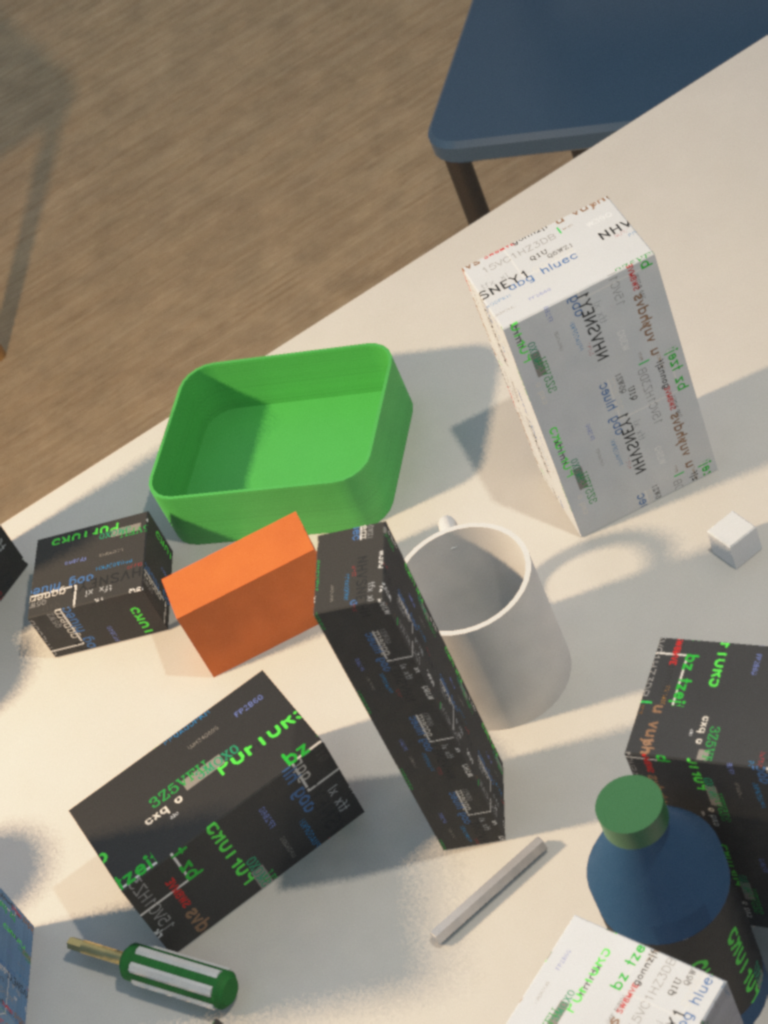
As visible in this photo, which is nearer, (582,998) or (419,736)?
(582,998)

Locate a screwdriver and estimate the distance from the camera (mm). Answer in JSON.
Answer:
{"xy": [168, 972], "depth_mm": 1032}

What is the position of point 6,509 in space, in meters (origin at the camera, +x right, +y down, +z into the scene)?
(-0.518, -0.003, 2.647)

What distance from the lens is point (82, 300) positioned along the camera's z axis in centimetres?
291.8

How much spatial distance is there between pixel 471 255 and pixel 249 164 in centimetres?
169.0

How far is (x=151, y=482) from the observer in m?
1.26

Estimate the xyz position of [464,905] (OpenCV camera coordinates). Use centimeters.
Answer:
(4.2, 20.7, 101.6)

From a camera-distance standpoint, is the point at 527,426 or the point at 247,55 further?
the point at 247,55

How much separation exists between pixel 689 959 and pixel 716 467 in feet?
1.26

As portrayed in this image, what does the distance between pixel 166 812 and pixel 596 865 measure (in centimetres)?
27.7

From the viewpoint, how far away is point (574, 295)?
41.45 inches

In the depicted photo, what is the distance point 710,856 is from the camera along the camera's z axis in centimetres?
85.5

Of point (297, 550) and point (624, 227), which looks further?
point (297, 550)

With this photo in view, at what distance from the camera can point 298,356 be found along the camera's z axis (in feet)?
4.28

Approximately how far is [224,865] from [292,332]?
1.72 metres

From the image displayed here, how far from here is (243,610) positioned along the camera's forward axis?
1167 millimetres

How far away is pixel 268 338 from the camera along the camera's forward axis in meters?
2.71

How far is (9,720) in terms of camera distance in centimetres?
122.6
